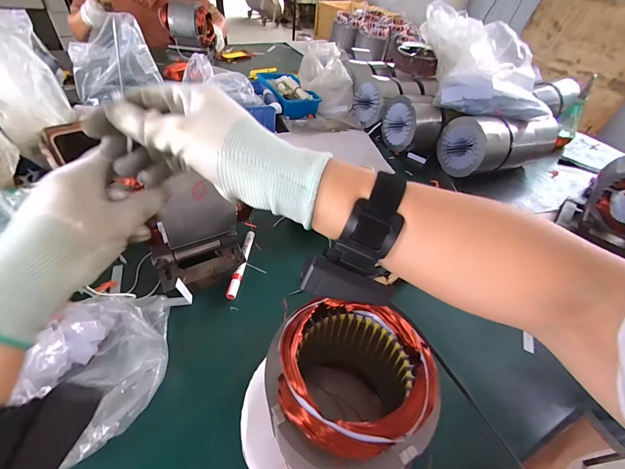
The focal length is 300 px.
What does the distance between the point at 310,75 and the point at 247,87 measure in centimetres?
30.5

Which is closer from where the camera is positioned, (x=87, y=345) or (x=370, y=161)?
(x=87, y=345)

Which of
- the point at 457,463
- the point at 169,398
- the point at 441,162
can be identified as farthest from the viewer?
the point at 441,162

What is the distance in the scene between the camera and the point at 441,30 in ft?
3.10

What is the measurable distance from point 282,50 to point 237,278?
155.3 cm

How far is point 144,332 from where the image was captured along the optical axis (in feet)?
1.34

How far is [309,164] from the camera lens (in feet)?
0.66

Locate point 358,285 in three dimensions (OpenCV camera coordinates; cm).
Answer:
(3.5, 3.9, 22.8)

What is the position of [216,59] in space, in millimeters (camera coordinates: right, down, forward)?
(-432, -784, 1341)

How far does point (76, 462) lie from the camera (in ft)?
1.01

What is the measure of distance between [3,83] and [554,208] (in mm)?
1222

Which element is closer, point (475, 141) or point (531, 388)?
point (531, 388)

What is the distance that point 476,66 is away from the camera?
874mm

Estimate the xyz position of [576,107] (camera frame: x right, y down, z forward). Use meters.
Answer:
(0.960, -0.463, 1.090)

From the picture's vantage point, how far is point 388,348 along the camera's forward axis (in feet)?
1.01

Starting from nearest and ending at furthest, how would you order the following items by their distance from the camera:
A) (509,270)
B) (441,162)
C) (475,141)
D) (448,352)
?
(509,270) → (448,352) → (475,141) → (441,162)

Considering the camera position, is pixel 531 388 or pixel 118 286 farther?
pixel 118 286

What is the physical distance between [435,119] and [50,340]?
97.8cm

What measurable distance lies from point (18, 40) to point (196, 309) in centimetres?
55.6

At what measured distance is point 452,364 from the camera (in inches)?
17.65

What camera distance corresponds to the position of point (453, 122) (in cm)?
84.1

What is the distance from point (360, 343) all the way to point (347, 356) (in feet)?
0.14

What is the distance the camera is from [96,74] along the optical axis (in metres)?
0.84
